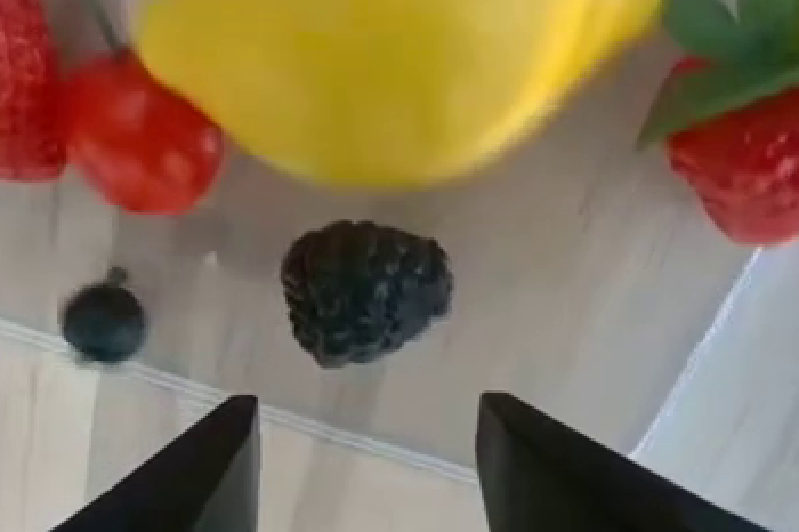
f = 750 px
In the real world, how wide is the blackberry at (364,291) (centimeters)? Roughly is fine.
approximately 3 centimeters

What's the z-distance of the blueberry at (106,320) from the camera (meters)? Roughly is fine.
approximately 0.14 meters

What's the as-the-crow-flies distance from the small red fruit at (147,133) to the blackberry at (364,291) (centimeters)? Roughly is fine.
approximately 4 centimeters

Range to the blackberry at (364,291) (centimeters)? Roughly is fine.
approximately 12 centimeters

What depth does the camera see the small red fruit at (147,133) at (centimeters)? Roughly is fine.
approximately 11 centimeters

